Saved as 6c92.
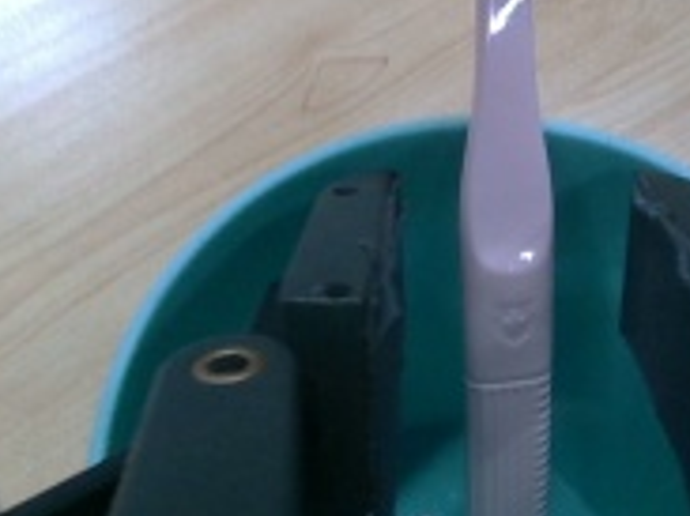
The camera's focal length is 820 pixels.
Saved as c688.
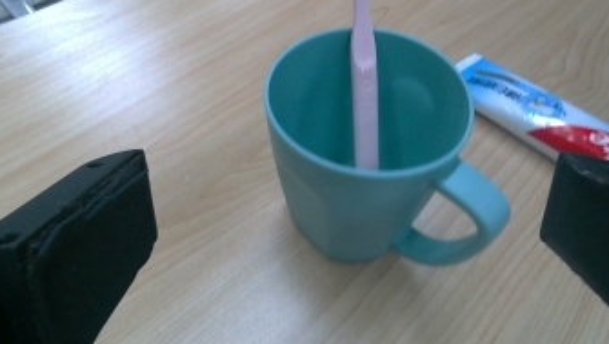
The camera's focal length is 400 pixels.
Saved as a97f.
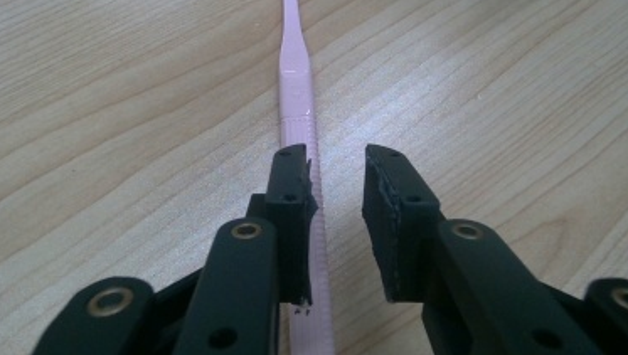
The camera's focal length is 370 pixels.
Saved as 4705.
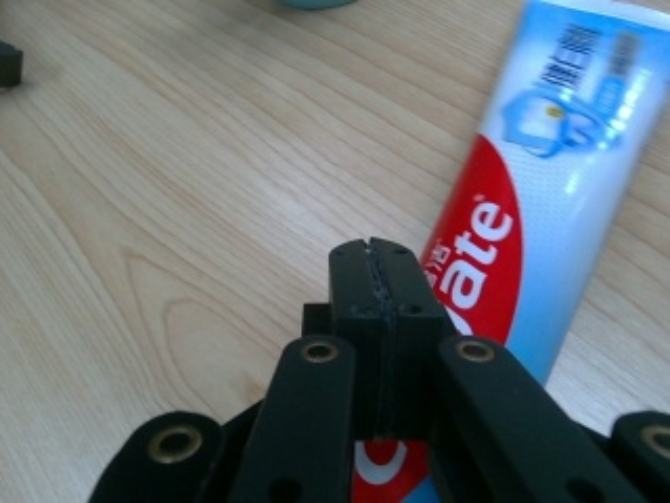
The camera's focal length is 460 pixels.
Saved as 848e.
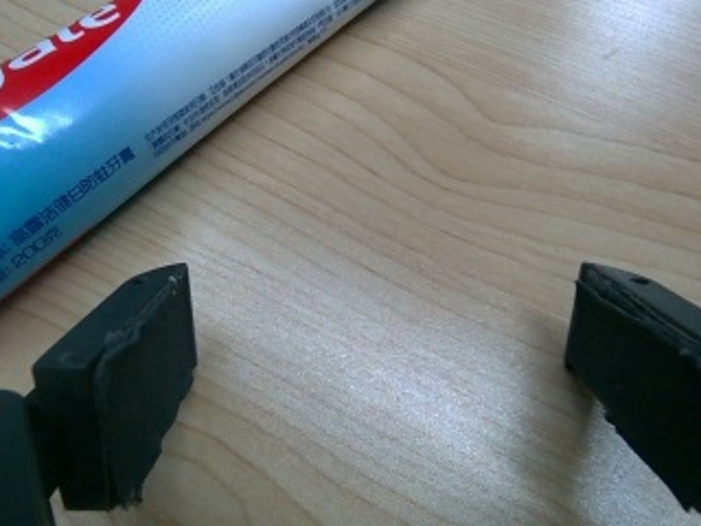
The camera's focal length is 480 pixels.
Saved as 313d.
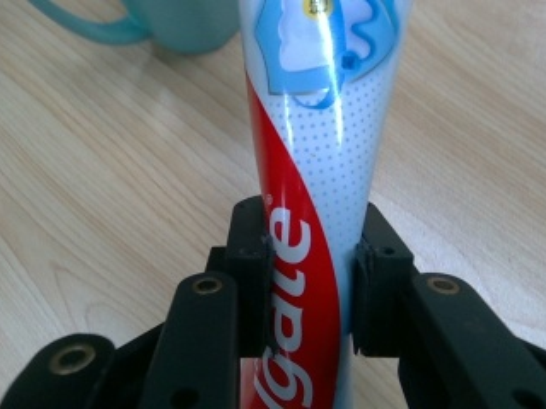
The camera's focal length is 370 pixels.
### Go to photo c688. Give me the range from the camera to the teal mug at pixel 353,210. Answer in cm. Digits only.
16.5

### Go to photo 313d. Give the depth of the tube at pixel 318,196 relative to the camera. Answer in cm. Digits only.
7.4

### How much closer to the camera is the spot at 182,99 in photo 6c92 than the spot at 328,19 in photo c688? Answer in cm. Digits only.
11.4

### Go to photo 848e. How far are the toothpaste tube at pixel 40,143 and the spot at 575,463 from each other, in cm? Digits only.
12.5

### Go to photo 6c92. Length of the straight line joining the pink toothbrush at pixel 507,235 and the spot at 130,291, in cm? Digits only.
14.1

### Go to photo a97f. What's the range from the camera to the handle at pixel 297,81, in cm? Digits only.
13.9

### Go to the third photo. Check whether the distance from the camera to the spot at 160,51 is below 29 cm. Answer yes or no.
yes

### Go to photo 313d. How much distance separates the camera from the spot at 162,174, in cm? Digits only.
19.6

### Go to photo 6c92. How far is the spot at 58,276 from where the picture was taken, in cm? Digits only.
21.6

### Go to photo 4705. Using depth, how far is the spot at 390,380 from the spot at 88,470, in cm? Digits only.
11.2

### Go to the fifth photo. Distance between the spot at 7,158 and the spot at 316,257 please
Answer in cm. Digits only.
6.7

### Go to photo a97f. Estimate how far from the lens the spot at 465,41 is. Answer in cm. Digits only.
15.6

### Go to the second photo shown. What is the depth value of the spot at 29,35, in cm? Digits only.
34.5

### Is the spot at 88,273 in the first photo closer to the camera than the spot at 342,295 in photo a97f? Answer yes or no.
no

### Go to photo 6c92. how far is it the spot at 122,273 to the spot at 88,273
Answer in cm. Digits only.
0.8

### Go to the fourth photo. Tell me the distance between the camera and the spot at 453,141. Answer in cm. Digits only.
16.3

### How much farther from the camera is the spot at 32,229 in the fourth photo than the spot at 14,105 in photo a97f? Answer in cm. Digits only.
5.1

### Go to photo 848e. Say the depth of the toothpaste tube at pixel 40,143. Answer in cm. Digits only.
9.4

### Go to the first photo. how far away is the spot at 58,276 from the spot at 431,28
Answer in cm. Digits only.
12.9

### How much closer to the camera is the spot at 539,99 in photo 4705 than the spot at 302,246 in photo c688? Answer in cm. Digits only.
9.5

